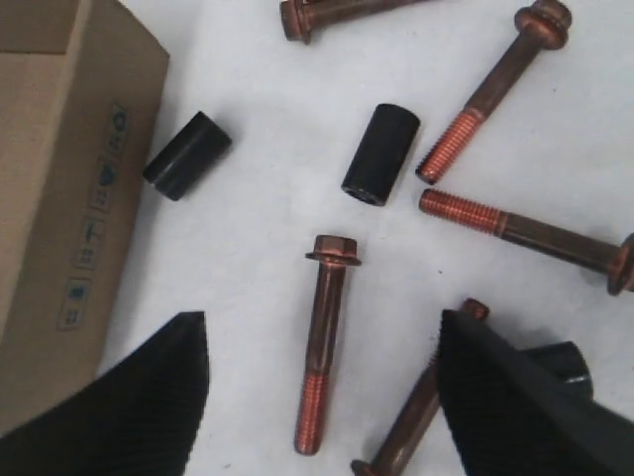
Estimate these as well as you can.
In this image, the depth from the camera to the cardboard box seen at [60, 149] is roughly 0.158 m.
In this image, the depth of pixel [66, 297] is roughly 0.168 m.
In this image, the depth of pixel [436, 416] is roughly 0.163 m.
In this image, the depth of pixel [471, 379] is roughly 0.098 m.
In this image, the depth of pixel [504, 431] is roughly 0.084 m.
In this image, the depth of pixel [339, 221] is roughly 0.181 m.
